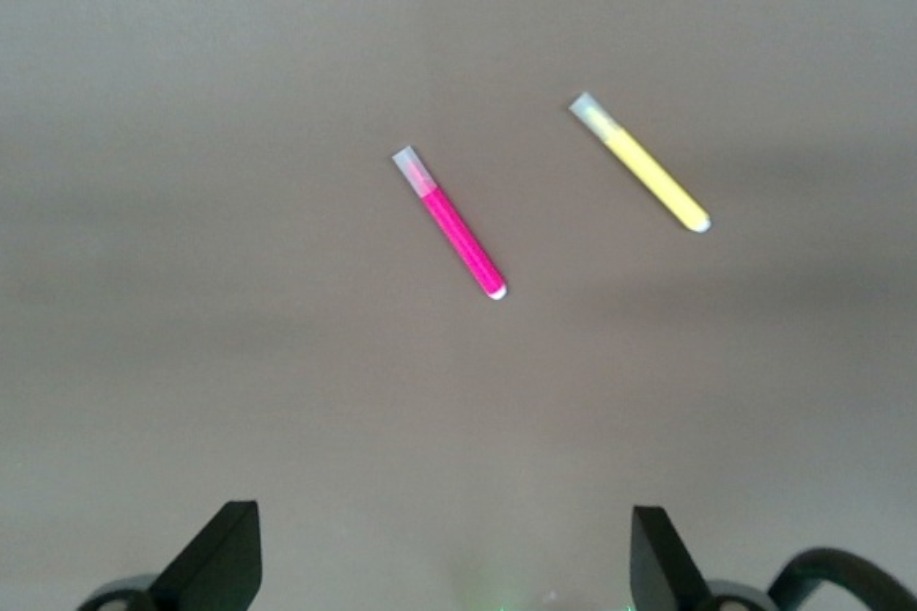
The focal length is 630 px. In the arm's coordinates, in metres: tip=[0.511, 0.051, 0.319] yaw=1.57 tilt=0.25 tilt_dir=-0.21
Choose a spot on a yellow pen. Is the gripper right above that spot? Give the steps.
Yellow pen: pixel (588, 108)
Spot straight below the gripper: (495, 216)
Offset right in the picture: about 0.064 m
Offset up in the picture: about 0.077 m
Picture right, in the arm's axes = (cos(yaw), sin(yaw)) = (cos(1.57), sin(1.57)) = (0.001, 1.000)
Picture up, in the arm's axes = (-sin(yaw), cos(yaw)) = (-1.000, 0.001)
Move = offset right * picture right + offset up * picture up = 0.064 * (0.001, 1.000) + 0.077 * (-1.000, 0.001) = (-0.077, 0.064) m
Goal = tip + move = (0.511, 0.051) + (-0.077, 0.064) = (0.434, 0.115) m
Length of the move = sqrt((-0.077)^2 + 0.064^2) = 0.100 m
Lined up (within 0.02 m)? 0.100 >= 0.02, so no
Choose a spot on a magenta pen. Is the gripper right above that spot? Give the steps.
Magenta pen: pixel (440, 206)
Spot straight below the gripper: (495, 216)
Offset right in the picture: about -0.040 m
Offset up in the picture: about 0.008 m
Picture right, in the arm's axes = (cos(yaw), sin(yaw)) = (cos(1.57), sin(1.57)) = (0.001, 1.000)
Picture up, in the arm's axes = (-sin(yaw), cos(yaw)) = (-1.000, 0.001)
Move = offset right * picture right + offset up * picture up = -0.040 * (0.001, 1.000) + 0.008 * (-1.000, 0.001) = (-0.008, -0.040) m
Goal = tip + move = (0.511, 0.051) + (-0.008, -0.040) = (0.503, 0.011) m
Length of the move = sqrt((-0.008)^2 + (-0.040)^2) = 0.041 m
Lined up (within 0.02 m)? 0.041 >= 0.02, so no
